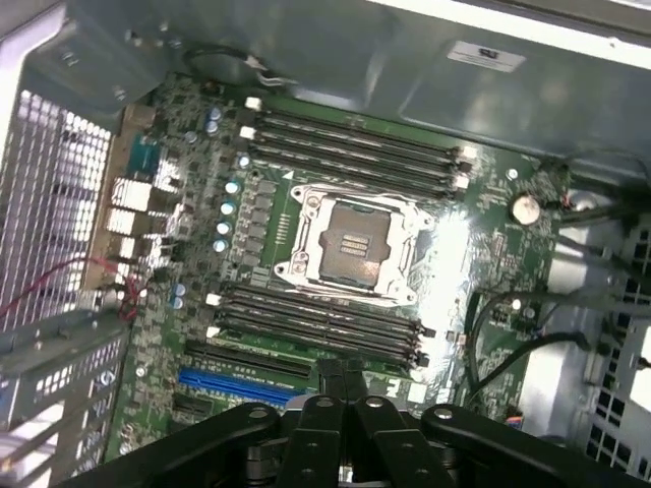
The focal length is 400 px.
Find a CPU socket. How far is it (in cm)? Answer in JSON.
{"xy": [353, 249], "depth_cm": 28.4}
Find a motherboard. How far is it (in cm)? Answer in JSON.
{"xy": [299, 233], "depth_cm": 28.4}
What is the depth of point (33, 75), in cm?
16.4
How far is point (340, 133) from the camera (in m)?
0.28
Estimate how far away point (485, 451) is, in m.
0.09
